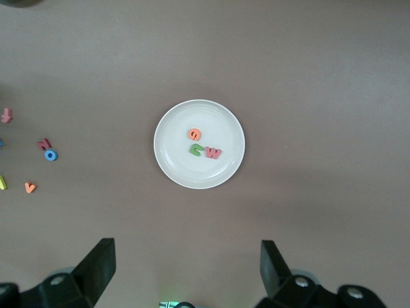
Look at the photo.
What's the camera's distance to the beige plate at [172, 170]?
Options: 56.8cm | 29.1cm
Answer:
56.8cm
How far does the surface at [207, 291] lie from the point of view of this shot?
Options: 65.6cm | 121.6cm | 225.6cm | 418.3cm
Answer:
65.6cm
between the surface at [252, 272] and the surface at [323, 90] which is further from camera
Options: the surface at [323, 90] | the surface at [252, 272]
Answer:
the surface at [252, 272]
What depth does the camera see the surface at [205, 125] at?
Options: 25.8cm | 55.0cm
Answer:
55.0cm
Could you estimate how far the surface at [299, 202] is from the camera?
Options: 125.0cm | 59.2cm
Answer:
59.2cm
